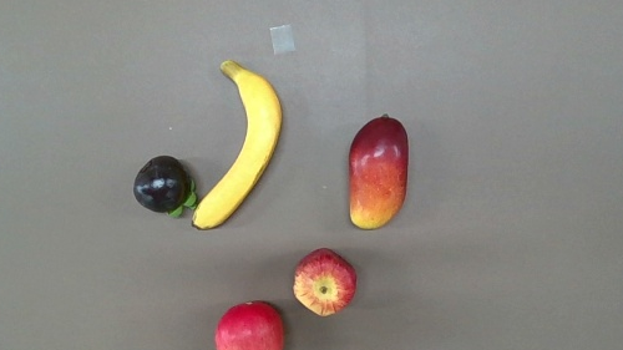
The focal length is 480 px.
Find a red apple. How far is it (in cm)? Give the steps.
Pixel: (325, 279)
Opposite edges: (302, 259), (347, 304)
Size in the image = √((347 - 302)² + (304 - 259)²) = 64 px
True size ≈ 6.8 cm
Depth = focal length · true size / size in the image = 480 · 6.8 / 64 = 51.0 cm
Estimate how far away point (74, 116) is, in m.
0.559
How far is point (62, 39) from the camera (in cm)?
54.8
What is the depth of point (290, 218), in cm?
56.6
